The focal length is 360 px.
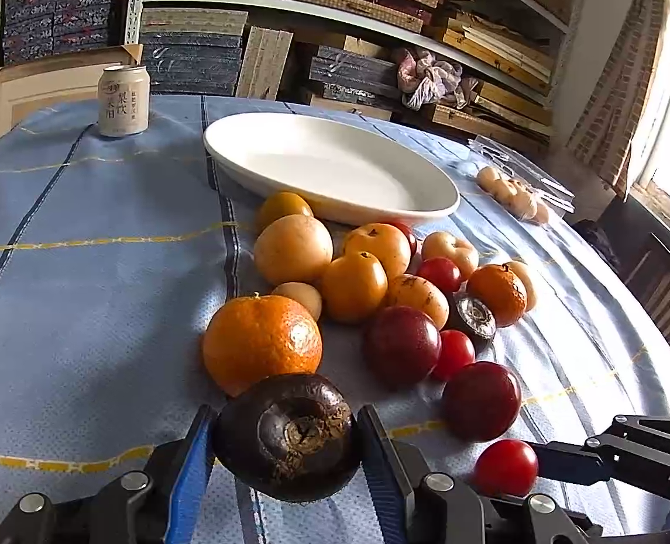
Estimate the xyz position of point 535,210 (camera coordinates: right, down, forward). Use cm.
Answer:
(30.4, -10.1, 48.1)

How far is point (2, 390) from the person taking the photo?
10.5 cm

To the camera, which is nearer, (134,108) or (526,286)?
(526,286)

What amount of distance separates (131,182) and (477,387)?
0.307 metres

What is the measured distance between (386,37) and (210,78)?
0.775 meters

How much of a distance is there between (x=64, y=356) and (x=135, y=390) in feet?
0.145

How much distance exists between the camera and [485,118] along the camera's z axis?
1.424 metres

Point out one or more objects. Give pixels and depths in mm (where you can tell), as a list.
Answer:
- dark chair (667, 298)
- dark brown round fruit (293, 439): 99 mm
- big orange (262, 342): 124 mm
- drink can (123, 100): 333 mm
- white oval plate (404, 211)

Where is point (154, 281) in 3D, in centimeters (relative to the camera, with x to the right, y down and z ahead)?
(-10.3, 0.3, 18.8)

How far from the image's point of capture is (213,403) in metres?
0.140

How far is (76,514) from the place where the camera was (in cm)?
5.3

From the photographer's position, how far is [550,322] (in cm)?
28.3

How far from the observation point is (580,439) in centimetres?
18.4

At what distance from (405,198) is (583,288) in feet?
0.823

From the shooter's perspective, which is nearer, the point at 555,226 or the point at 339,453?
the point at 339,453

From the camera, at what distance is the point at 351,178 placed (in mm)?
378

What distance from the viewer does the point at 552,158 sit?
1522mm

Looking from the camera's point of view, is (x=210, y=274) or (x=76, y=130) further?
(x=76, y=130)
